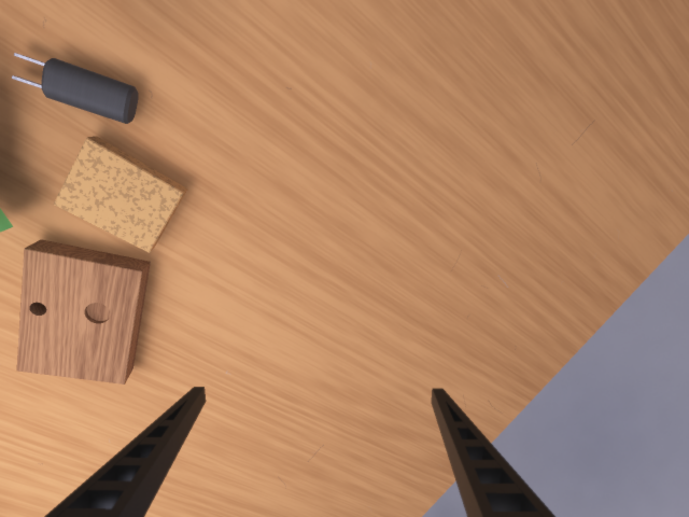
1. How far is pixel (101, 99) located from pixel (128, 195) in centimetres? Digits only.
5.8
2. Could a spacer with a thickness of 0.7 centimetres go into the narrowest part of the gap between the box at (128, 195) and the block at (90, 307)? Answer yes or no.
Yes
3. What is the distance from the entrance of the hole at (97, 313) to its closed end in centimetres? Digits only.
0.4
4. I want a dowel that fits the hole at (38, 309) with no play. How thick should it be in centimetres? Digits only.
1.0
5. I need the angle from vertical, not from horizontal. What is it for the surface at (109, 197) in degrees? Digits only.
90
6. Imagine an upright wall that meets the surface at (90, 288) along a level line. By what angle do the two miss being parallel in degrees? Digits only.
90
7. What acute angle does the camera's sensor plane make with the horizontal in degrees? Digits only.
22
